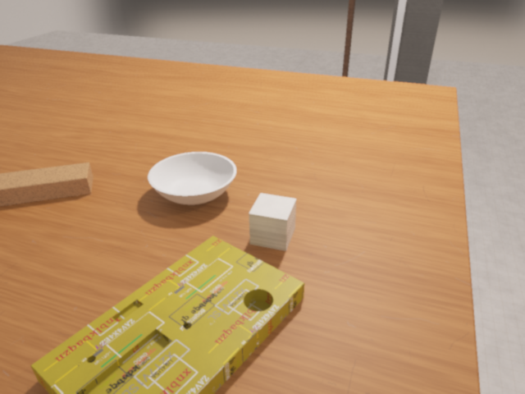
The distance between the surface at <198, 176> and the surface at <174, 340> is 27.0 centimetres.
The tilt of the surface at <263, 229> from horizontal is 90 deg.
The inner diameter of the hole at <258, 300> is 2.5 centimetres.
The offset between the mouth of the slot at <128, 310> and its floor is 0.4 centimetres.
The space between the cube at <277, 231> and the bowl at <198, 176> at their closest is 5.1 centimetres.
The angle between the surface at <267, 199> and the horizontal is 0 deg.
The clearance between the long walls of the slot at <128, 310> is 0.9 centimetres.
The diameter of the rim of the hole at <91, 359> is 0.6 centimetres.
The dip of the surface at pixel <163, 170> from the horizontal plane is 59 deg.
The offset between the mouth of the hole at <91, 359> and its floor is 0.5 centimetres.
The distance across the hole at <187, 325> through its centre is 0.7 centimetres.
